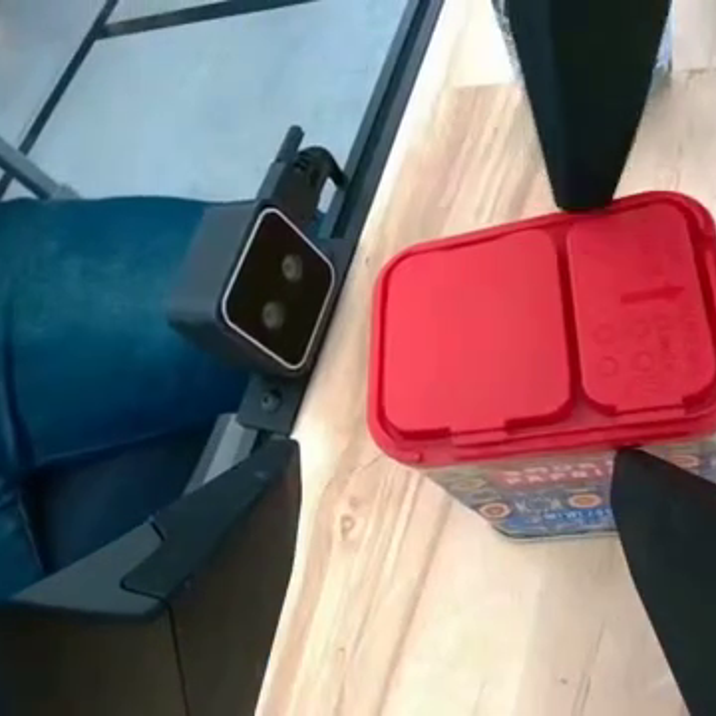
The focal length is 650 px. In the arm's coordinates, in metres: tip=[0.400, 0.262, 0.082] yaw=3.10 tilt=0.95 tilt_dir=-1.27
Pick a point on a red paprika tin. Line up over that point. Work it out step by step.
Red paprika tin: at (559, 355)
Where the gripper would land: (479, 487)
Offset right in the image ≈ 0.019 m
Offset up in the image ≈ 0.018 m
Image right, in the arm's axes = (cos(yaw), sin(yaw)) = (cos(3.10), sin(3.10)) = (-0.999, 0.042)
Image up, in the arm's axes = (-sin(yaw), cos(yaw)) = (-0.042, -0.999)
Move = offset right · image right + offset up · image up = 0.019 · (-0.999, 0.042) + 0.018 · (-0.042, -0.999) = (-0.020, -0.017) m
Target = tip + move = (0.400, 0.262) + (-0.020, -0.017) = (0.380, 0.245) m
Distance to move = √((-0.020)² + (-0.017)²) = 0.026 m
Lined up already (within 0.02 m)? 0.026 ≥ 0.02, so no
